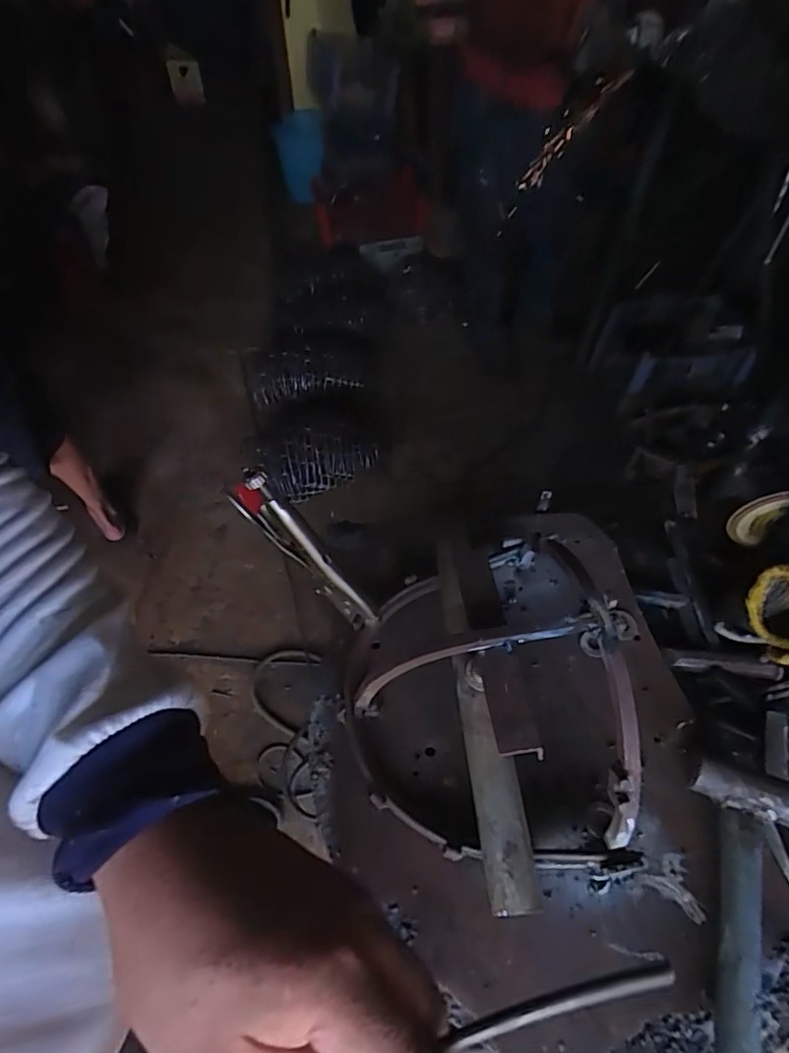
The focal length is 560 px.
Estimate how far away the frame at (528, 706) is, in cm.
41.4
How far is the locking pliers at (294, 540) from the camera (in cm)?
41.1
